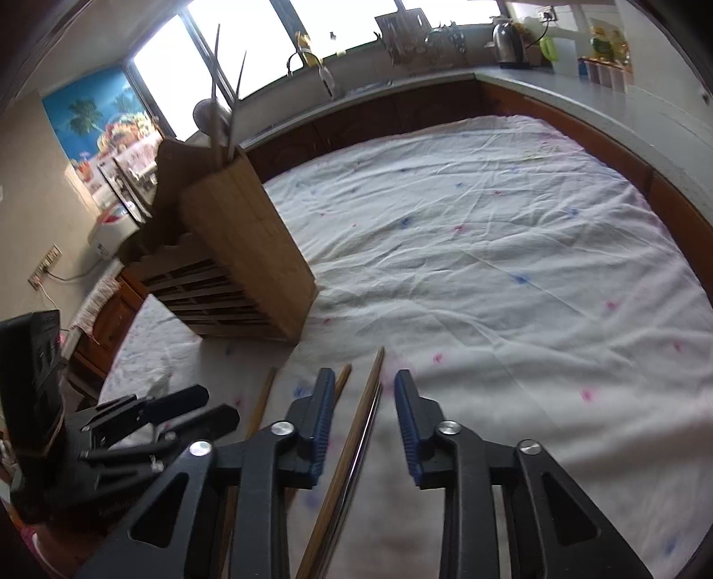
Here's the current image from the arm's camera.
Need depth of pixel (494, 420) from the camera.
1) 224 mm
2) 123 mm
2)
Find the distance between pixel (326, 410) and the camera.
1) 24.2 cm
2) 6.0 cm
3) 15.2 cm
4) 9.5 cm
4)
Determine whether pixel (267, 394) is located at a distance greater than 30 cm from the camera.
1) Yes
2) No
2)
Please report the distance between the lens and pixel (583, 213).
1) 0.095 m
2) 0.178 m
2)
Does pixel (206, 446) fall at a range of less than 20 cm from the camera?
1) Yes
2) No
1)
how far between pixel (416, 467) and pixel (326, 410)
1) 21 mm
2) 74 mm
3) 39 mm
3)
